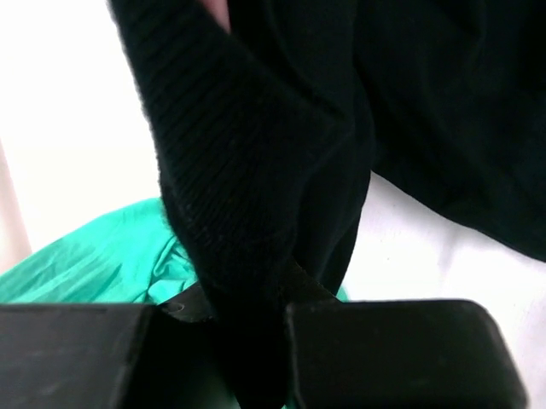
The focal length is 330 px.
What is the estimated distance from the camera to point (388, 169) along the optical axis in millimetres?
232

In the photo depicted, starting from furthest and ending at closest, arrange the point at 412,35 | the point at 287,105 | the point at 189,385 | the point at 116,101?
the point at 116,101
the point at 412,35
the point at 287,105
the point at 189,385

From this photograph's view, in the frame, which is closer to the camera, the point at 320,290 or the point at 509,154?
the point at 320,290

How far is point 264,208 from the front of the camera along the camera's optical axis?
0.078 meters

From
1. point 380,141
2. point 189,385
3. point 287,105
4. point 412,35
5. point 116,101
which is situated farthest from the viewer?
point 116,101

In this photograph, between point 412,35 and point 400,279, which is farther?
point 400,279

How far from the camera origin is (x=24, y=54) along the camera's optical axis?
381mm

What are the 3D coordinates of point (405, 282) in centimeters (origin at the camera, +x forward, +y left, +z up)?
(25.9, -10.1, -5.7)

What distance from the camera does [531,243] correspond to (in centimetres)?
20.1

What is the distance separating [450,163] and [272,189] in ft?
0.636

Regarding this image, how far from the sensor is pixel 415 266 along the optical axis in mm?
250

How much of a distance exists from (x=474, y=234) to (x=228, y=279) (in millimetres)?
207

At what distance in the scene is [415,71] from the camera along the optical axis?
209 millimetres

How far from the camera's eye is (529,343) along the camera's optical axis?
0.230m

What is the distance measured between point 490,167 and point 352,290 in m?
0.139

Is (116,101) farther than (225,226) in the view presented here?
Yes

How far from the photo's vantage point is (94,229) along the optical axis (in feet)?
1.303

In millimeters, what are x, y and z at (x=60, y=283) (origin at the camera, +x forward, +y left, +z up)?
(357, 233, -80)

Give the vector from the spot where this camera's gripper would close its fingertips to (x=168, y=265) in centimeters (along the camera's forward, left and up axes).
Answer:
(21.4, 11.1, -4.5)

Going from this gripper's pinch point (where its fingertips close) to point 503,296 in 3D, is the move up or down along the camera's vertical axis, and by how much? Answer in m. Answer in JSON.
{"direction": "down", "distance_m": 0.044}

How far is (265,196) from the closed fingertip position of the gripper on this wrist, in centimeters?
7.5

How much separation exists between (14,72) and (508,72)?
0.509 meters

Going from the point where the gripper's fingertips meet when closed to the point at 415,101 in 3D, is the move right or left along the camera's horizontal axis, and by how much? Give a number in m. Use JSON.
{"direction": "right", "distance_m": 0.097}

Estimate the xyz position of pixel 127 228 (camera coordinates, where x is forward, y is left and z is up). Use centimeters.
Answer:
(38.2, 17.0, -2.2)

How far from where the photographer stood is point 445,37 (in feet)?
0.661

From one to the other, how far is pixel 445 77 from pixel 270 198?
193 millimetres

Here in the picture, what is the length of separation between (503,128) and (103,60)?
35.1cm
